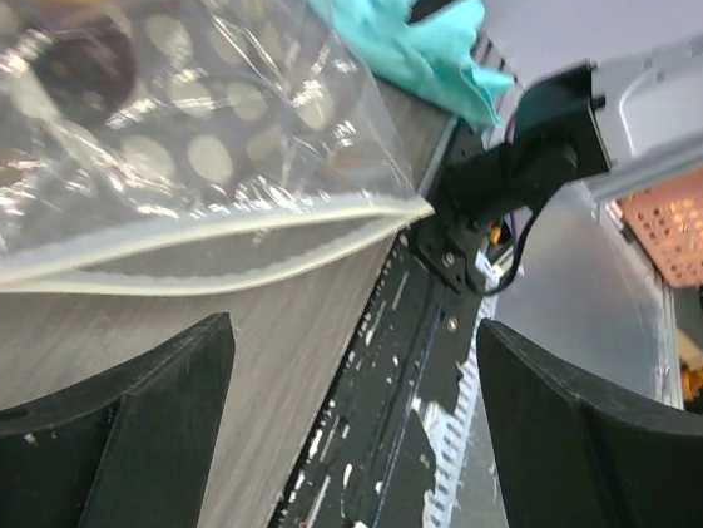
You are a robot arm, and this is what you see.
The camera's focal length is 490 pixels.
The depth at point (25, 320) is 211 millimeters.
The range from the camera to point (174, 148) is 286 millimeters.
The distance from the camera to point (41, 404) comes out to 81 millimeters.
Of the pair point (466, 207) and point (654, 497), the one farther out is point (466, 207).
Point (494, 181) appears at a camera distance of 416 millimeters.
The camera sees point (169, 420) at a depth of 100 millimeters.
